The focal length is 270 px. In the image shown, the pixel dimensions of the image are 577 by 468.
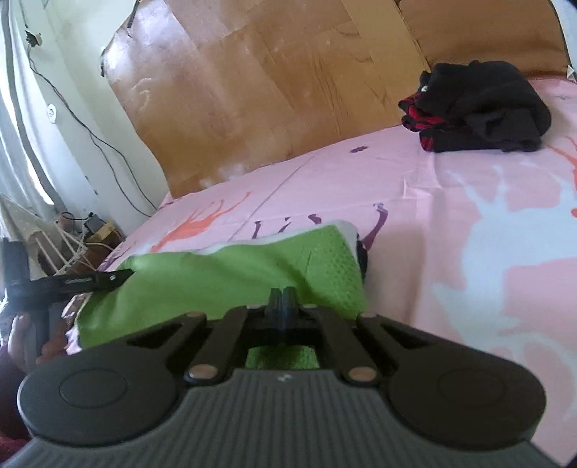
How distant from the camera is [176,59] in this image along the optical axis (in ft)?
1.521

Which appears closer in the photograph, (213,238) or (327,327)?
(327,327)

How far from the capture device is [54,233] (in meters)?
0.611

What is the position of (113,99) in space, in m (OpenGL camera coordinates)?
(-0.478, 0.383, -0.587)

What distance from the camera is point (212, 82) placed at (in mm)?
482

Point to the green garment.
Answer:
[231, 274]

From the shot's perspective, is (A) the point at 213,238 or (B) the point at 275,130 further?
(B) the point at 275,130

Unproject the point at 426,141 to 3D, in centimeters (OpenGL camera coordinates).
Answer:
(15.6, 9.7, -24.3)

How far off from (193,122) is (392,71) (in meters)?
0.440

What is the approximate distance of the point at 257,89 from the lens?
465 millimetres

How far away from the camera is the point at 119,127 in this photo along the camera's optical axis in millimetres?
649

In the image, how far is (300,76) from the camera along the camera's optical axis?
0.422 meters

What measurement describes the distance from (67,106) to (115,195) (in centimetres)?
35.8

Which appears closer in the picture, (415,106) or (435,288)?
(435,288)

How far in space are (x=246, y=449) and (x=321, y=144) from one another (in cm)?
51.6

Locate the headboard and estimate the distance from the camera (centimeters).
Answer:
(252, 90), 47.0 centimeters

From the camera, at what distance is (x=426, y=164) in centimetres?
23.4

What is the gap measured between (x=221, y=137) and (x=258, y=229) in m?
0.356

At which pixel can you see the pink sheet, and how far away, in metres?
(451, 202), 0.172 metres

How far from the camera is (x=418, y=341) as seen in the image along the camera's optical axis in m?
0.066
